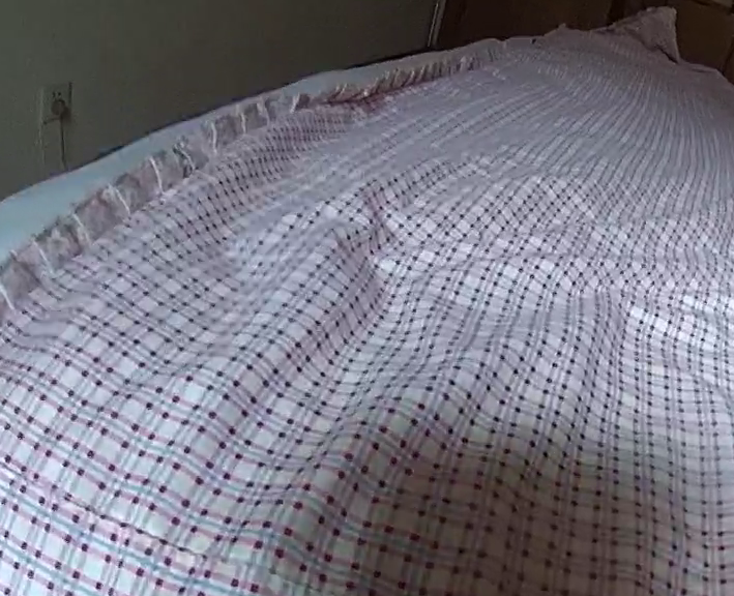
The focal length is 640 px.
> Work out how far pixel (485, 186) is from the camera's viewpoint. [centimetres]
About 31.9 centimetres.
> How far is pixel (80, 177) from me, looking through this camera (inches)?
About 13.0 inches.
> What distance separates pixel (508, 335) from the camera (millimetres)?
About 211 millimetres.
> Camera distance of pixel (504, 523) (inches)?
About 5.9 inches.
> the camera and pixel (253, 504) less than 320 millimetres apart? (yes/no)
Yes.
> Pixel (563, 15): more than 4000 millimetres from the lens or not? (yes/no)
No.
